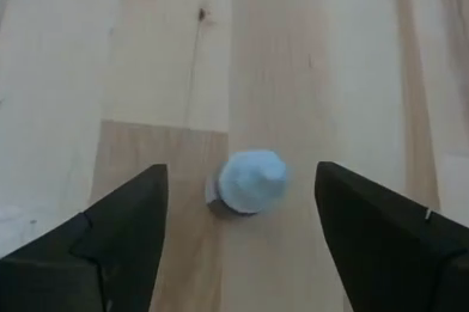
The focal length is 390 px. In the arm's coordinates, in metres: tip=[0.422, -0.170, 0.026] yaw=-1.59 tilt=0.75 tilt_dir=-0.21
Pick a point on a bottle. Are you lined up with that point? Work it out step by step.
Bottle: pixel (248, 181)
Where the gripper would land if lowered vertically: (231, 193)
Offset right in the image ~ 0.005 m
Offset up in the image ~ 0.004 m
Image right, in the arm's axes = (cos(yaw), sin(yaw)) = (cos(-1.59), sin(-1.59)) = (-0.019, -1.000)
Image up, in the arm's axes = (-sin(yaw), cos(yaw)) = (1.000, -0.019)
Move = offset right * image right + offset up * image up = 0.005 * (-0.019, -1.000) + 0.004 * (1.000, -0.019) = (0.004, -0.005) m
New position = tip + move = (0.422, -0.170) + (0.004, -0.005) = (0.426, -0.175) m
Distance to move = sqrt(0.004**2 + (-0.005)**2) = 0.006 m
Lined up (within 0.02 m)? 0.006 < 0.02, so yes
